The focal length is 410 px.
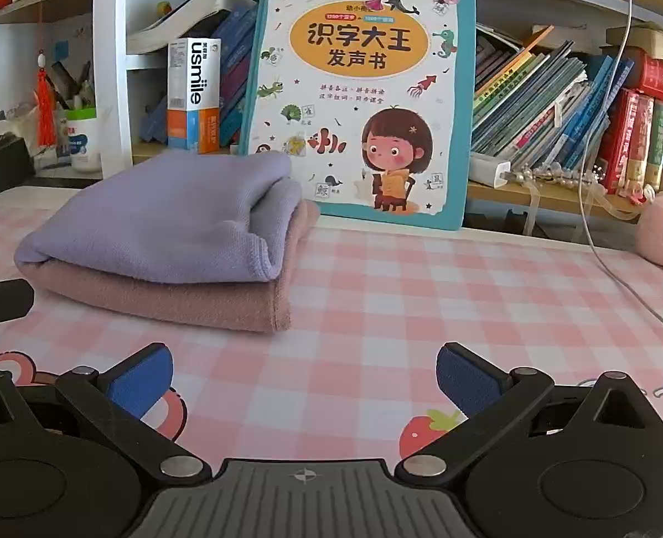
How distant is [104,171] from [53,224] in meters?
0.27

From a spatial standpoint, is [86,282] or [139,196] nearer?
[86,282]

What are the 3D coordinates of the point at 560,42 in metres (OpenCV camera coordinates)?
(0.289, -0.273, 0.397)

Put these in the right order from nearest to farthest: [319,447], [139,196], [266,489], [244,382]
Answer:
[266,489], [319,447], [244,382], [139,196]

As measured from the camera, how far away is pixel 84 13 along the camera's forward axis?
2.078 feet

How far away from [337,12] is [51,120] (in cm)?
43.7

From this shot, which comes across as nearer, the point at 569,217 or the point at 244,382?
the point at 244,382

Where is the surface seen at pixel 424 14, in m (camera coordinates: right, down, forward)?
(0.104, -0.269, 0.372)

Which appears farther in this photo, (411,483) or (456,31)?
(456,31)

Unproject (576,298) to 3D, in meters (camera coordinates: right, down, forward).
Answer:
(0.201, 0.026, 0.295)

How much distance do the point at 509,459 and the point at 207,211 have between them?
261 mm

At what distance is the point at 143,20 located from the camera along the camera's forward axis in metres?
0.47

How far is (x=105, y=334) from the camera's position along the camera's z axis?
8.83 inches

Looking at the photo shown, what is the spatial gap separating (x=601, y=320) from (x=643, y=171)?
393mm

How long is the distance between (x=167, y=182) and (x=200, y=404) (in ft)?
0.68

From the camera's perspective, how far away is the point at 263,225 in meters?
0.26

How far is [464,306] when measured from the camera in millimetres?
281

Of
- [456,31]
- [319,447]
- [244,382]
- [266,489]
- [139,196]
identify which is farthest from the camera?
[456,31]

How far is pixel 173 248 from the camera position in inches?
9.10

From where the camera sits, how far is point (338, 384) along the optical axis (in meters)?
0.21

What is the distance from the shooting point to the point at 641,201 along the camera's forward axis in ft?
1.32

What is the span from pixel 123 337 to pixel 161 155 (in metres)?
0.23

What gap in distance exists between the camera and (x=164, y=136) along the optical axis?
0.52m
